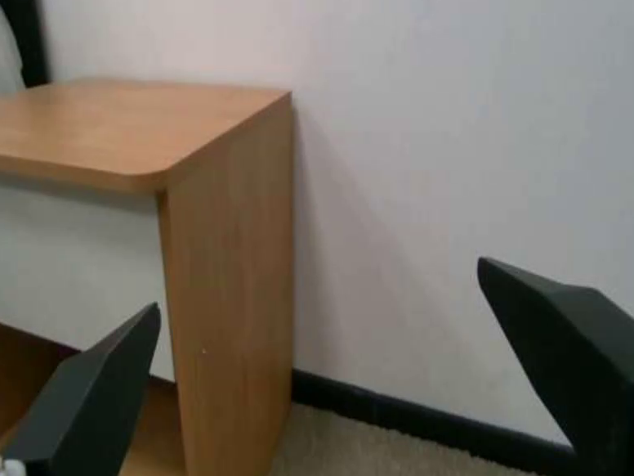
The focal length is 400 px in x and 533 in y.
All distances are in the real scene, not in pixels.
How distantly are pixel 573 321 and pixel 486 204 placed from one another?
0.503 meters

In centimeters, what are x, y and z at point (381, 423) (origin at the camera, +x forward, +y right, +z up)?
(70.7, 11.3, -24.4)

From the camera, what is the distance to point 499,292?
119 millimetres

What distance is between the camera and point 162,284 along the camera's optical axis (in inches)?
13.43

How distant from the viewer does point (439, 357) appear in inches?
25.52

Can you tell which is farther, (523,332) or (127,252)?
(127,252)

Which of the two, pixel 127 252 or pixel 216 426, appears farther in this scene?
pixel 216 426

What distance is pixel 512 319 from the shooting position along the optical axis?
4.44 inches

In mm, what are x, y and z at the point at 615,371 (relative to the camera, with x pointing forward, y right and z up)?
(79, 57, -19)

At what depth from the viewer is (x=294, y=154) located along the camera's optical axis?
614 millimetres

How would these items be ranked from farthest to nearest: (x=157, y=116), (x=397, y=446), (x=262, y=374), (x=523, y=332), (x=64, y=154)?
1. (x=397, y=446)
2. (x=262, y=374)
3. (x=157, y=116)
4. (x=64, y=154)
5. (x=523, y=332)

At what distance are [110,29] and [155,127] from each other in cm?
33.9

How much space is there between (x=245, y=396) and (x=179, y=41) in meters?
0.420

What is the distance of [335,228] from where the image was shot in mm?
631

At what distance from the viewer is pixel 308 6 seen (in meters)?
0.546

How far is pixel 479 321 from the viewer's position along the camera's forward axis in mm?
611

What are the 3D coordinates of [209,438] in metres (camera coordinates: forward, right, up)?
(0.430, -0.118, -0.165)

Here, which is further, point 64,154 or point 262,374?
point 262,374

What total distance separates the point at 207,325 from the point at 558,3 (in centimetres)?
48.3

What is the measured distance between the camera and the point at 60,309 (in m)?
0.388

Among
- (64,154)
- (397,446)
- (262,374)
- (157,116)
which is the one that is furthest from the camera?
(397,446)

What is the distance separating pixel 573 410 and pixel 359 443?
63.8cm

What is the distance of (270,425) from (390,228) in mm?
303
